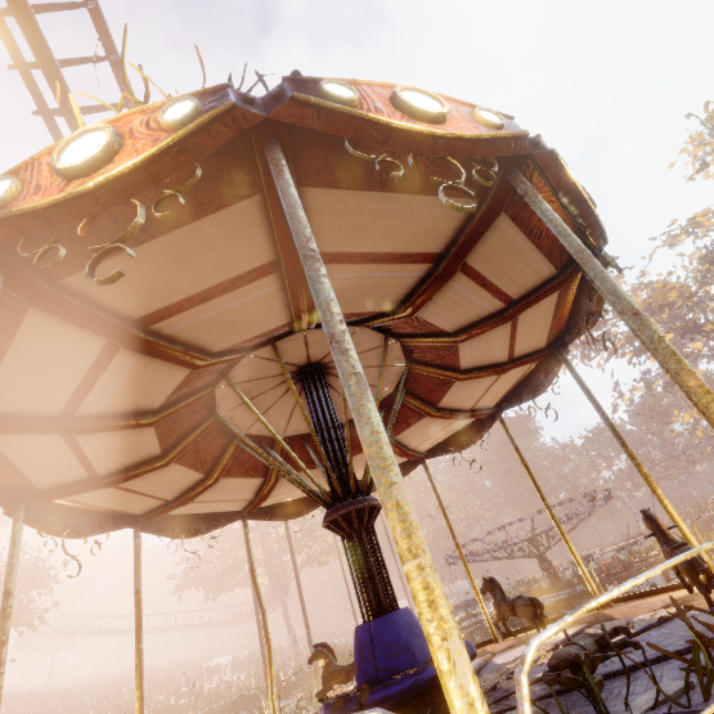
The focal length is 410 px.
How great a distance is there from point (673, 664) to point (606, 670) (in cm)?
65

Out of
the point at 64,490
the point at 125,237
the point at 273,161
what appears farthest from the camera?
the point at 64,490

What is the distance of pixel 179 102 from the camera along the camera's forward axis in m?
2.44

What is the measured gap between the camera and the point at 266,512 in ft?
27.4

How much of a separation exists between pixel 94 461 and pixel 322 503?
2607mm

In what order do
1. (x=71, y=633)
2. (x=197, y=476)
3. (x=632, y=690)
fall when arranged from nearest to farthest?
(x=632, y=690) → (x=197, y=476) → (x=71, y=633)

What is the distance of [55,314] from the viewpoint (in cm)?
304

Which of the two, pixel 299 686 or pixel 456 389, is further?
pixel 299 686

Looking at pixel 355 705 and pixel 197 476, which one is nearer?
pixel 355 705

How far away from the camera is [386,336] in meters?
5.13

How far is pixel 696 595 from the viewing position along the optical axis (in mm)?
4449

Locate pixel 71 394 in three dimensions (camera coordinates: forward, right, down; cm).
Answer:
(382, -254, 33)

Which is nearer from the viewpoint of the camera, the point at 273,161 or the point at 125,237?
the point at 125,237

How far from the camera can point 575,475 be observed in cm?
7000

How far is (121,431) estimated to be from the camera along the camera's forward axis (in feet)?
14.9

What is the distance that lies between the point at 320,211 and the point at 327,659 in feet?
21.4

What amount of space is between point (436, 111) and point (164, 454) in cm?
484

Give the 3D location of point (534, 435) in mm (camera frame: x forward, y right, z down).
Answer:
(77174, 34214, 15080)

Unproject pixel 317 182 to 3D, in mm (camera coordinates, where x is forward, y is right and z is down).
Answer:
(2866, -268, -1204)

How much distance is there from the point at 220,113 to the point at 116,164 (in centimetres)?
63

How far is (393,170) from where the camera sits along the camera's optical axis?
3005 millimetres

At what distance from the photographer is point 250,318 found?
372cm

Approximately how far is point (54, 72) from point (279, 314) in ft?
32.0
